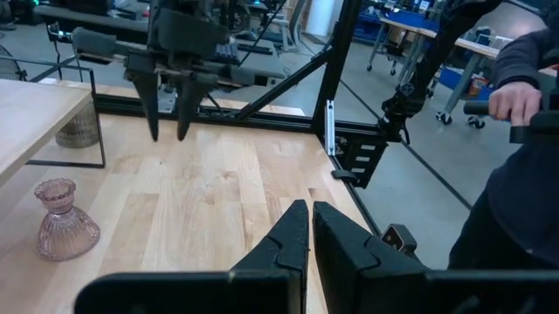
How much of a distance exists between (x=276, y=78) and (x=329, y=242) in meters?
1.050

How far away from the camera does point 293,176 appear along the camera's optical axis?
0.612 metres

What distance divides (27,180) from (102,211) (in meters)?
0.143

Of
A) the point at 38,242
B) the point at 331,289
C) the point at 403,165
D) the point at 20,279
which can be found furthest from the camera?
the point at 403,165

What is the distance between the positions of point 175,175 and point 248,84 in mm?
283

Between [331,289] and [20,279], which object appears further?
[20,279]

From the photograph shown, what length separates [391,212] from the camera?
2.078 metres

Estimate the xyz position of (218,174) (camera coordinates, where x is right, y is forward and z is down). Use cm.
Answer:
(-12.6, 56.7, 2.8)

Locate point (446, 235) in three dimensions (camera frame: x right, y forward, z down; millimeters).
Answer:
(1157, 1967, 527)

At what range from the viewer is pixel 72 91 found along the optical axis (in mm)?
422

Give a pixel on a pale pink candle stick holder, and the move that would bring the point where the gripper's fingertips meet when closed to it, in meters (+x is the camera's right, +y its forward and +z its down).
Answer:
(64, 221), offset (-0.280, 0.237, 0.058)

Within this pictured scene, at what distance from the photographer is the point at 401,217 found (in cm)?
203.8

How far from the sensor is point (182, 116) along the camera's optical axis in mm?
318

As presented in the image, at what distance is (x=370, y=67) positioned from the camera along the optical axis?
516.6cm

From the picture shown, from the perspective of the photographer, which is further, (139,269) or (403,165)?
(403,165)

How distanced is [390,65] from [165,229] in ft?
20.262

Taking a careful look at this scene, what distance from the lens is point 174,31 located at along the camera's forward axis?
262 mm

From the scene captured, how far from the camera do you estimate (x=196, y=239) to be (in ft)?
1.380
